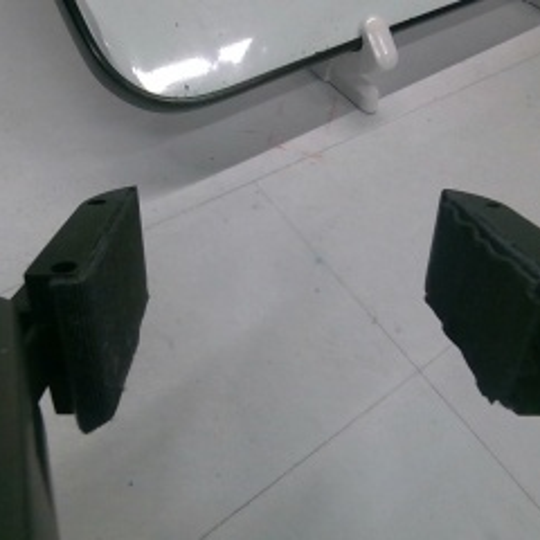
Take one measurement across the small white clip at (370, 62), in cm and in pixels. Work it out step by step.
Real size ≈ 3.0 cm
Edges: (343, 90), (392, 41)
Size in pixels = sqrt((392 - 343)^2 + (90 - 41)^2) = 69 px
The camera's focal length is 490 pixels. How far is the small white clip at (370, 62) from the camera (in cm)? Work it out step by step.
Depth = focal length * real size / size in pixels = 490 * 3.0 / 69 = 21.3 cm
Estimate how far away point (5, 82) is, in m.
0.206
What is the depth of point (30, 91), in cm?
20.5
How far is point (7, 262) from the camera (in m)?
0.158
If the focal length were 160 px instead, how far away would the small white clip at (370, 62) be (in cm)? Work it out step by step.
Depth = focal length * real size / size in pixels = 160 * 3.0 / 69 = 7.0 cm
